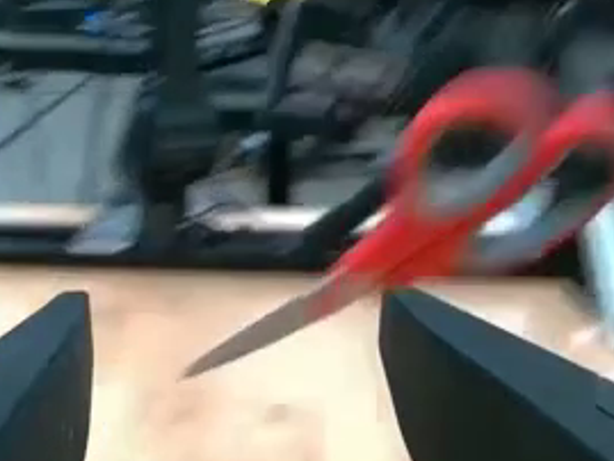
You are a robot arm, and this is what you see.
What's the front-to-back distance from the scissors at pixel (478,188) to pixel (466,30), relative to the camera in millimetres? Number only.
40
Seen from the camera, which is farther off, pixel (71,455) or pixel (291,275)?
pixel (291,275)
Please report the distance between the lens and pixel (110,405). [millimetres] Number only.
483
